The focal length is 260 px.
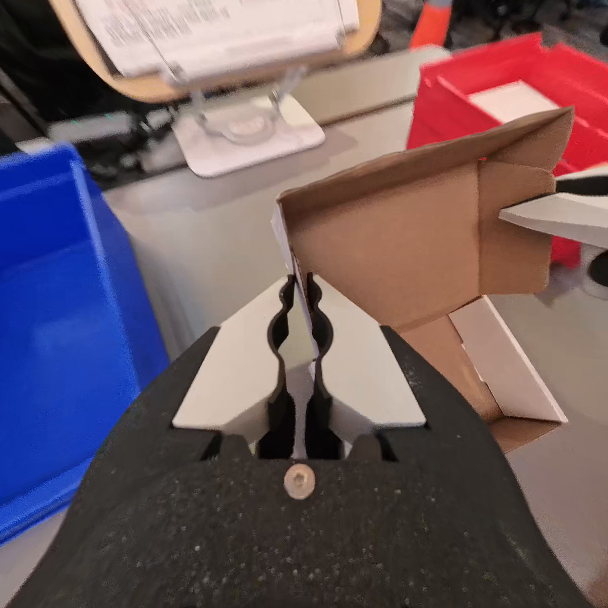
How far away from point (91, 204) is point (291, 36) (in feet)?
0.92

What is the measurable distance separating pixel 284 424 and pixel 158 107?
57.7 cm

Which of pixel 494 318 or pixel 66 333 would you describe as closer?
pixel 494 318

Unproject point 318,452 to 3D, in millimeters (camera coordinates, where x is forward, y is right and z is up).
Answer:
(220, 12, -128)

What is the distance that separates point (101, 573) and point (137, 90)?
0.37 meters

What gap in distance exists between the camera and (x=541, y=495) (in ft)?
0.67

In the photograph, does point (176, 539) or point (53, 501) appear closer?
point (176, 539)

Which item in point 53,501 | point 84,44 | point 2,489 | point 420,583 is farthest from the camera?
point 84,44

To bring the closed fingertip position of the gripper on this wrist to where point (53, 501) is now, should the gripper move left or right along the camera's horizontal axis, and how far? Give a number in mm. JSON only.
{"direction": "left", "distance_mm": 162}

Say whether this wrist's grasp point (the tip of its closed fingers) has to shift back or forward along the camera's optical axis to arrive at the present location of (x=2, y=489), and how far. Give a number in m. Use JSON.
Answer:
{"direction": "forward", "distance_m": 0.055}

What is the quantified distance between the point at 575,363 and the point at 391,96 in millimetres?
525

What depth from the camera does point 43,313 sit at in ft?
0.92

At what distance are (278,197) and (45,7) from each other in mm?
1634

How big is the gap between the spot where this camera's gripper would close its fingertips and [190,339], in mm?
175

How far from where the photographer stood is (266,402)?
0.07 m

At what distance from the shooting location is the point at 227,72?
275mm

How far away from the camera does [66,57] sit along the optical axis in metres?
1.04

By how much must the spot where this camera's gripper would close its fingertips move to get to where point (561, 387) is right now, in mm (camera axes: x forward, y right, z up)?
(90, 245, -94)

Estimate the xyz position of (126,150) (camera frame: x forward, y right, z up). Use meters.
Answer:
(0.386, -0.268, 0.232)

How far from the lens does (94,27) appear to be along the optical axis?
0.23 meters

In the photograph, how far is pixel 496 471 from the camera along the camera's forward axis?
2.17 inches

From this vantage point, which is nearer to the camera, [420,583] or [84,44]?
[420,583]

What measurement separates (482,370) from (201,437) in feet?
0.78

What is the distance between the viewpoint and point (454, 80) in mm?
359

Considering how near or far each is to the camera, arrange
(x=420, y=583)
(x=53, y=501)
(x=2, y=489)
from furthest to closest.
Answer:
(x=2, y=489), (x=53, y=501), (x=420, y=583)

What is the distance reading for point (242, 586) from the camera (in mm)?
38

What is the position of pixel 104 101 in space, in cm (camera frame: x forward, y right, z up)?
(137.1, -107.1, 108.8)
